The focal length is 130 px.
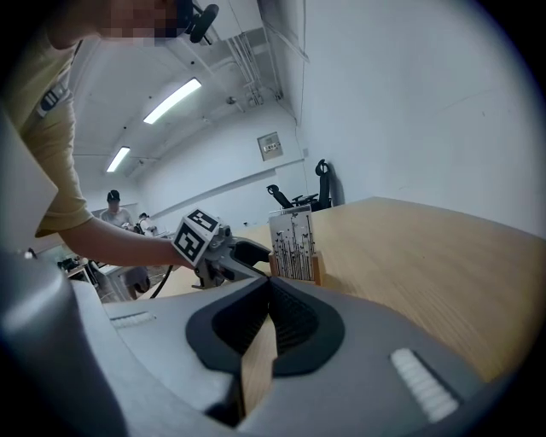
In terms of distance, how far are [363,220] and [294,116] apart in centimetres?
260.1

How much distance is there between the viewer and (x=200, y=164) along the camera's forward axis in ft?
8.760

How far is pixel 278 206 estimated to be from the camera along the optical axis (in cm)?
269.9

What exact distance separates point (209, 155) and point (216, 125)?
71.6 cm

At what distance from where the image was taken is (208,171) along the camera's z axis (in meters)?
2.691

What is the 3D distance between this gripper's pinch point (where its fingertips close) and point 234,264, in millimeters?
119

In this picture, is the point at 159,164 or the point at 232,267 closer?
the point at 232,267

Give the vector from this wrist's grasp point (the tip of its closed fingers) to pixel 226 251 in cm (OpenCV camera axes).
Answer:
(-7.7, 1.3, 12.4)

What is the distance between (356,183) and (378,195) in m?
0.278

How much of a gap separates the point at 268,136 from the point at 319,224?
2450 millimetres

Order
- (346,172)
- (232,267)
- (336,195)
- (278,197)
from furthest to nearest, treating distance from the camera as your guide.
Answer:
(278,197) > (336,195) > (346,172) > (232,267)

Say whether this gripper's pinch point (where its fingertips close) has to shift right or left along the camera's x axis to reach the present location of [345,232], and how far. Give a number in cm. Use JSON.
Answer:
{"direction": "right", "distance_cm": 23.1}

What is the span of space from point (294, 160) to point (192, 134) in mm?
2478

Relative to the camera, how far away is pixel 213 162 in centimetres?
262.1

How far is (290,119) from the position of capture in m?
2.186

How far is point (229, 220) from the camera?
116.78 inches

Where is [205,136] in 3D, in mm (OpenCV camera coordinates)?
(-1506, -1801, 2497)

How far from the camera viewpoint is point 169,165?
2.784m

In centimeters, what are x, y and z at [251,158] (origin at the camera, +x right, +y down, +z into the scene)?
(-40.9, -117.8, 249.9)

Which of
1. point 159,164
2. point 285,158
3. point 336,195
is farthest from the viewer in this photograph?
point 159,164

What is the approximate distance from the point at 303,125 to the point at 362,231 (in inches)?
85.81

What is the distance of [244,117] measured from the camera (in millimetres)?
2299

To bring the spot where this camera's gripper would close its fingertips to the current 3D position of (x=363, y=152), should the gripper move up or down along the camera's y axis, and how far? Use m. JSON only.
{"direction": "up", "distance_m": 0.438}

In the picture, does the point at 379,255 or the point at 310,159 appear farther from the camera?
the point at 310,159

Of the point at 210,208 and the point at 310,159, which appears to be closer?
the point at 310,159

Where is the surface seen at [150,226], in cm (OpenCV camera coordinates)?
(-397.1, 35.2, 333.9)

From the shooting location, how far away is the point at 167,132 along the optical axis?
7.276 ft
